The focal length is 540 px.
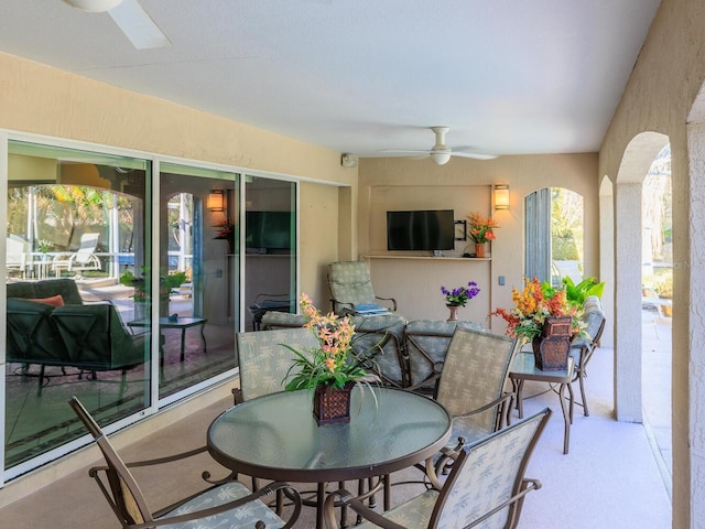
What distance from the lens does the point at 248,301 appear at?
5797 millimetres

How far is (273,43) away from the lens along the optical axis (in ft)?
9.99

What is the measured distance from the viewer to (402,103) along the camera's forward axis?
175 inches

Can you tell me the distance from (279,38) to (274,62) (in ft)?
1.44

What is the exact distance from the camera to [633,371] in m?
4.23

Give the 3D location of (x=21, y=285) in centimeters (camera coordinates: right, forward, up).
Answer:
(-207, 335, -13)

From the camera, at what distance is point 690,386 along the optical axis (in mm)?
2012

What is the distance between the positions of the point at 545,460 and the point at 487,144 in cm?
404

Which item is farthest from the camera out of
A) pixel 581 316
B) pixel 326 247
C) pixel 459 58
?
pixel 326 247

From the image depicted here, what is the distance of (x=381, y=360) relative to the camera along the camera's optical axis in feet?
12.8

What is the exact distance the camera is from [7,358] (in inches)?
128

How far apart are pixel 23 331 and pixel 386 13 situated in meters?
2.90

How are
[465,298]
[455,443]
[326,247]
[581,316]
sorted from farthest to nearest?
[326,247] → [465,298] → [581,316] → [455,443]

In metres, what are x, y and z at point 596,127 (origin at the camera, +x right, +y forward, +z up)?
(2.45, 5.38, 1.38)

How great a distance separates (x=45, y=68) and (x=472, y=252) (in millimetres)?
5721

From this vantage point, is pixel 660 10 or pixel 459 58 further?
pixel 459 58

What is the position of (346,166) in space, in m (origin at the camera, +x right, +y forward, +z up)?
(-0.09, 7.52, 1.37)

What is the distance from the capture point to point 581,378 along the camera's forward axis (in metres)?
4.35

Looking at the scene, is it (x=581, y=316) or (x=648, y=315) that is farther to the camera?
(x=648, y=315)

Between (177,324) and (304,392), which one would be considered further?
(177,324)

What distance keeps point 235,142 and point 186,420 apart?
259 cm

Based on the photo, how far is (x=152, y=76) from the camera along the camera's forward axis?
12.0ft

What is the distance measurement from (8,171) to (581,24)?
10.9 ft
